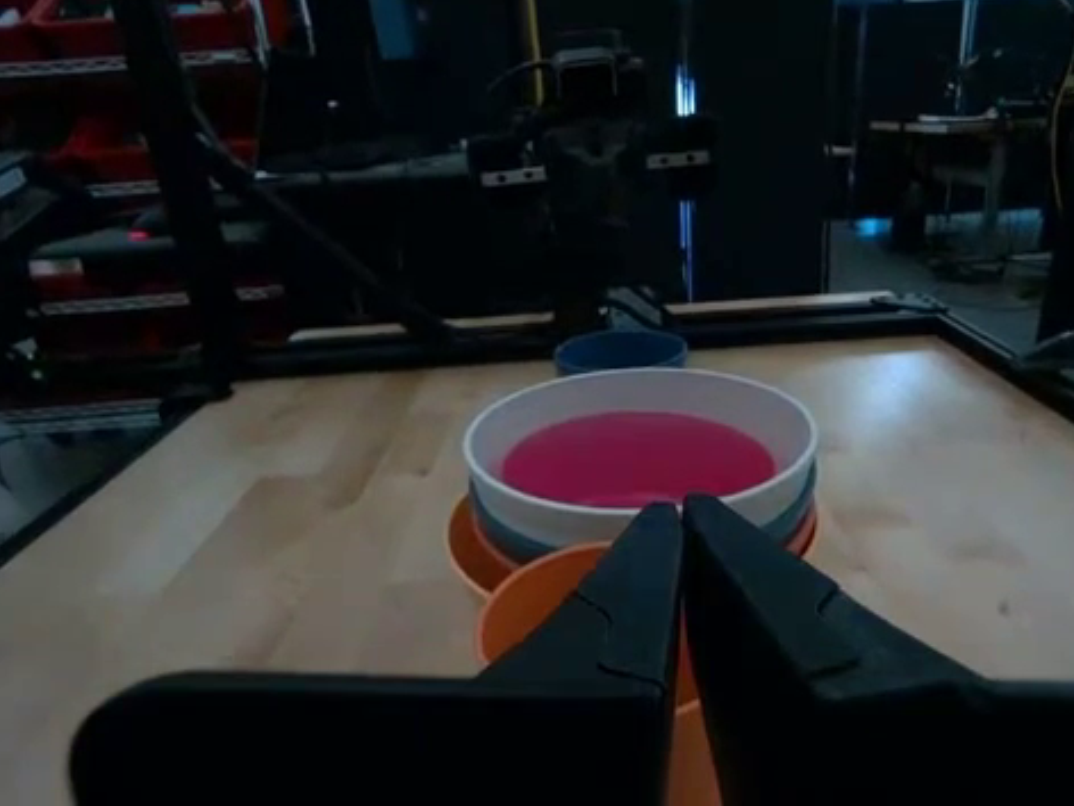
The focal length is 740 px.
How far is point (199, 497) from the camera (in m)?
0.519
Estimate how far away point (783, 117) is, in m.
2.388
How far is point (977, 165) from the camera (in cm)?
458.7
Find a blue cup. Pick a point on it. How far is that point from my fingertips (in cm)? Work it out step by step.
Where the fingertips would meet: pixel (673, 525), depth ≈ 10.9 cm
Blue cup: pixel (608, 349), depth ≈ 47.9 cm
Ahead = object depth - fingertip depth = 47.9 - 10.9 = 37.0 cm
Right of the fingertips ≈ -0.6 cm
Down from the fingertips ≈ -5.1 cm
Distance = √(ahead² + right² + down²) = √(37.0² + (-0.6)² + (-5.1)²) = 37.4 cm
